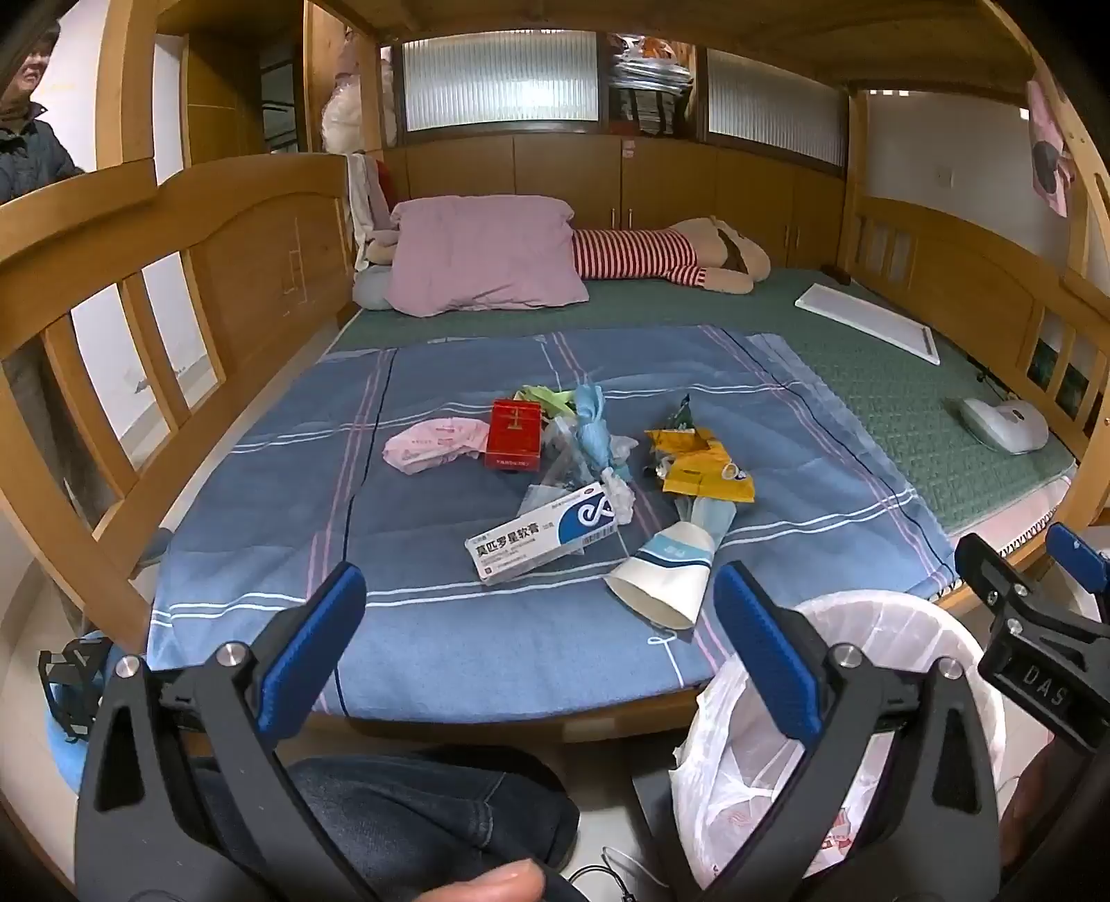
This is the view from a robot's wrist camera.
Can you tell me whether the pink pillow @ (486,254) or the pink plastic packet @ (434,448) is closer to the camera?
pink plastic packet
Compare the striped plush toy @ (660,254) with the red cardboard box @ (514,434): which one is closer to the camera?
red cardboard box
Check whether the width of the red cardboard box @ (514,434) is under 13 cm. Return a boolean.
True
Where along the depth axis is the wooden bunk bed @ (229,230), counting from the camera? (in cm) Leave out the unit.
50.6
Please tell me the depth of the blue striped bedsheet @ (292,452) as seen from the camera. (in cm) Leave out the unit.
55.0
